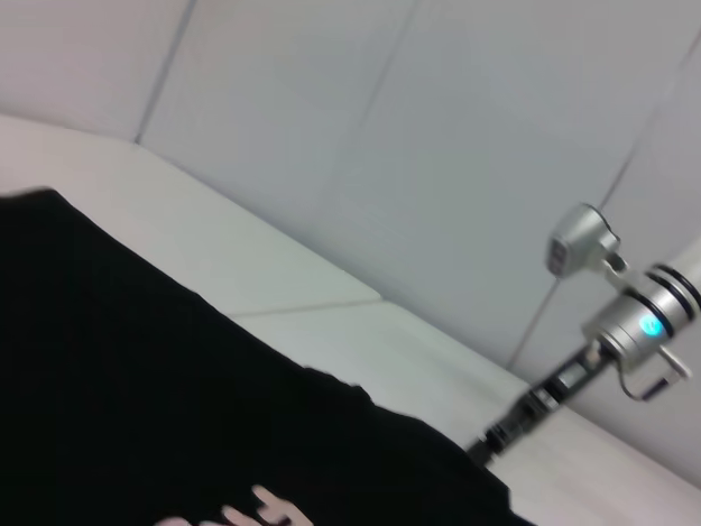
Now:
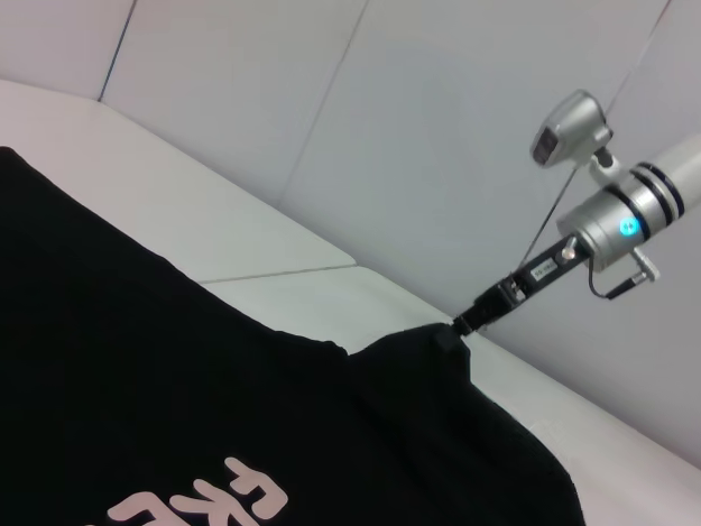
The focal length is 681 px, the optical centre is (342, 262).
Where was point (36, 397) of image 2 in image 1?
[75, 423]
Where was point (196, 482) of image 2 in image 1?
[224, 508]
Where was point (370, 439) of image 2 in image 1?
[394, 472]
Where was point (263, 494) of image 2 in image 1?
[290, 522]
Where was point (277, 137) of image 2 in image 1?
[306, 177]
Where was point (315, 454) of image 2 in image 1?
[340, 486]
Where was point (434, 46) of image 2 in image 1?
[459, 90]
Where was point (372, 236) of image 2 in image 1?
[398, 273]
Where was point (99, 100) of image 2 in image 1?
[136, 142]
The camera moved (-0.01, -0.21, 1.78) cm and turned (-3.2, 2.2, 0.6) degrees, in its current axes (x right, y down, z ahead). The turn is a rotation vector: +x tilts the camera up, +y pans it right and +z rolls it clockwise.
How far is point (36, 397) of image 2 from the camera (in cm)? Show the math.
Same point in image 1: (75, 423)
Lens distortion: small
Corrected for the turn = (75, 423) rotated by (3.2, -2.2, -0.6) degrees = (49, 388)
Disparity in x = 49 − 36 = 13 px
Pixels from centre = 49 − 342 = -293 px
Depth = (focal length × move right − pixels from centre × move ahead) ÷ disparity = (681 × (-0.01) − (-293) × 1.78) ÷ 13 = (-6.81 − (-521.54)) ÷ 13 = 514.73 ÷ 13 = 39.6 cm
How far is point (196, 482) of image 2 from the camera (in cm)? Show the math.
Same point in image 1: (224, 508)
Lens distortion: small
Corrected for the turn = (224, 508) rotated by (3.2, -2.2, -0.6) degrees = (202, 469)
Disparity in y = 469 − 482 = -13 px
Pixels from centre = 469 − 262 = 207 px
Depth = (focal length × move down − pixels from centre × move ahead) ÷ disparity = (681 × (-0.21) − 207 × 1.78) ÷ (-13) = (-143.01 − 368.46) ÷ (-13) = -511.47 ÷ (-13) = 39.3 cm
